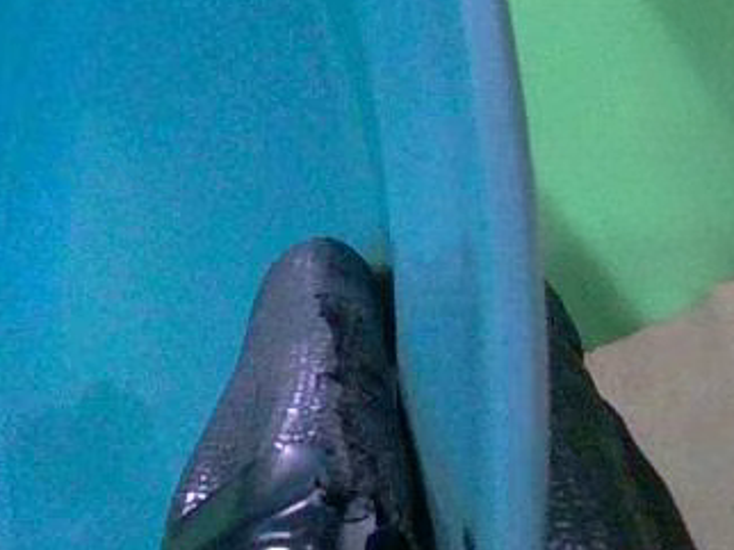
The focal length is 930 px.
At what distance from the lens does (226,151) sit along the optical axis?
0.128 metres

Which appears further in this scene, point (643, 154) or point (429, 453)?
point (643, 154)

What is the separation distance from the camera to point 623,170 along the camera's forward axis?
16.83 inches

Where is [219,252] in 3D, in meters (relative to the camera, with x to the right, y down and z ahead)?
(-0.021, -0.003, 0.131)

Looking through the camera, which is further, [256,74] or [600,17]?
[600,17]

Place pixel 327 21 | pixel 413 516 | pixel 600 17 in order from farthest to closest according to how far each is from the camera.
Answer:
pixel 600 17 > pixel 327 21 > pixel 413 516

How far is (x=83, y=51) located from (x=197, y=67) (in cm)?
4.6

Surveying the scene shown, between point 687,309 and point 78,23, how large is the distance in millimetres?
356

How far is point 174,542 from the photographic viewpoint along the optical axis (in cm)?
6.6

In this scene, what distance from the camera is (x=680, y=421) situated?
1.282ft

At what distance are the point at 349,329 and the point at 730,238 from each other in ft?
1.288

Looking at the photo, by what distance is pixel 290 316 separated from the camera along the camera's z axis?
3.10 inches

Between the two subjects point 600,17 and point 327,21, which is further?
point 600,17

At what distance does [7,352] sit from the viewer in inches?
8.35

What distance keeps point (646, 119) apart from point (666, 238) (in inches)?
2.32

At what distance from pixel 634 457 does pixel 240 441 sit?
0.098 feet

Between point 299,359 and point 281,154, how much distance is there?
0.160 ft

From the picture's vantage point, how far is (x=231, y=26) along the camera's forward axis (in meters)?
0.125

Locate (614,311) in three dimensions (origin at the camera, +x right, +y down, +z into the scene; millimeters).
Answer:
(121, 18, 462)

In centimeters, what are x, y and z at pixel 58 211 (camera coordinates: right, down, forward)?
(-6.4, -1.3, 18.8)

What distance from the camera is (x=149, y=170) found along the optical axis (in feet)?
0.490

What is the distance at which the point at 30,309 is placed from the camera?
0.662 feet

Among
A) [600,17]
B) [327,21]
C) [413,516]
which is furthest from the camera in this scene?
[600,17]
